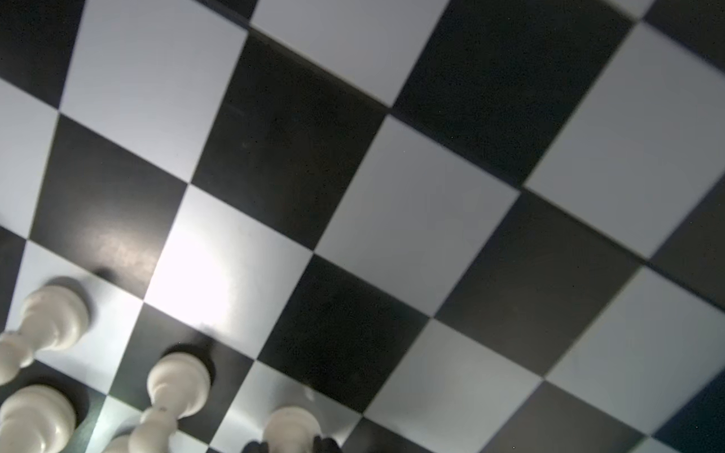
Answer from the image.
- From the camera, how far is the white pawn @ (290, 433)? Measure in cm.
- 9.1 cm
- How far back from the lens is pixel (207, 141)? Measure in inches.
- 3.0 in
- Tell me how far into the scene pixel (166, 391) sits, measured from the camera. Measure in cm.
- 8.3 cm
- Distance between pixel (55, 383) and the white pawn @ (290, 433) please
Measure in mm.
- 68 mm
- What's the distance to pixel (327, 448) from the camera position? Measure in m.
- 0.085 m
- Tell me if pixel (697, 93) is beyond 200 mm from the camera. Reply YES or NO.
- NO
